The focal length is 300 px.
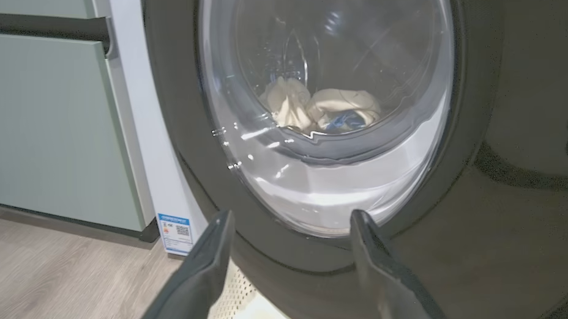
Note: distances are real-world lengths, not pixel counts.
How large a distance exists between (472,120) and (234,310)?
56.7 cm

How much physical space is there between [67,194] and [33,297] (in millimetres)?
226

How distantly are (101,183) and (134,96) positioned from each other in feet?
0.716

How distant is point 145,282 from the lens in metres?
0.651

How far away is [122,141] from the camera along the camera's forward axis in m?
0.527

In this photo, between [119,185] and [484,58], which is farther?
[119,185]

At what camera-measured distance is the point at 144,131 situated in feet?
1.660

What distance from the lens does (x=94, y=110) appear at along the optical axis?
1.632 ft

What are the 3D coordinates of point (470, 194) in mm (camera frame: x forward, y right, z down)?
(126, 81, 15)

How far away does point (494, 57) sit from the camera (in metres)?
0.105

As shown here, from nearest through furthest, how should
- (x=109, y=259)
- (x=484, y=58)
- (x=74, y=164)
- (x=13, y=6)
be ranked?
(x=484, y=58), (x=13, y=6), (x=74, y=164), (x=109, y=259)

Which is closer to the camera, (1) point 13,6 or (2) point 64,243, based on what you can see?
(1) point 13,6

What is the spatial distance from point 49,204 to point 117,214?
168mm

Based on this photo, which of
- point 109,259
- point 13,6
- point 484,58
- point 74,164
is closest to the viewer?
point 484,58

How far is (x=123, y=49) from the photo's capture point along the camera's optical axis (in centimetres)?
45.3

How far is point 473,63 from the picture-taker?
0.361 feet

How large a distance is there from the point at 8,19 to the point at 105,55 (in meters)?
0.156

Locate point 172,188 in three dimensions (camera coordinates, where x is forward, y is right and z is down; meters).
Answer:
(0.559, -0.206, 0.055)

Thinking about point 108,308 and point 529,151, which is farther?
point 108,308

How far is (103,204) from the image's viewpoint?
0.623 metres

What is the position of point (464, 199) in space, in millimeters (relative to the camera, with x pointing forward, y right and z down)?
(128, 80, 18)

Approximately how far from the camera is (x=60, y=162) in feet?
1.900

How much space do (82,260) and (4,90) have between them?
1.304ft
